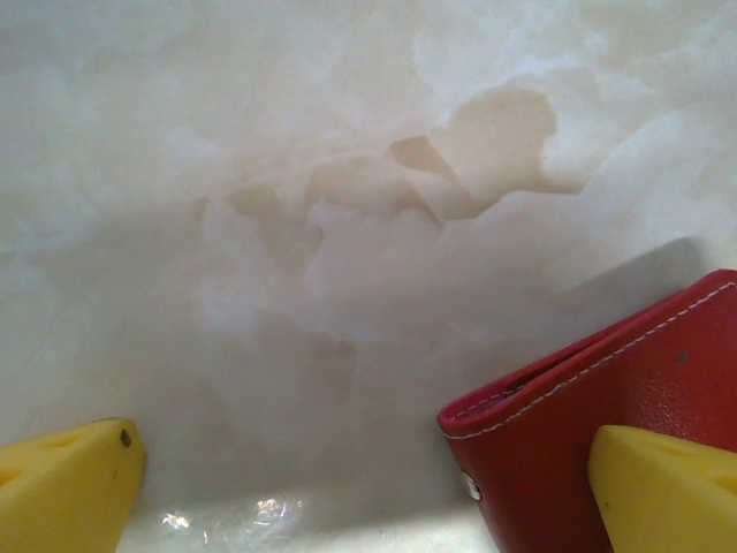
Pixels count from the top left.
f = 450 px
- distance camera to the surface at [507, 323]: 0.106 metres
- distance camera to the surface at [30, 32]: 0.087 metres
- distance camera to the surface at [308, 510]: 0.101 metres
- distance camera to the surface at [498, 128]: 0.103 metres
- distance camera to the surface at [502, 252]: 0.105 metres
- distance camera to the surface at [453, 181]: 0.102 metres
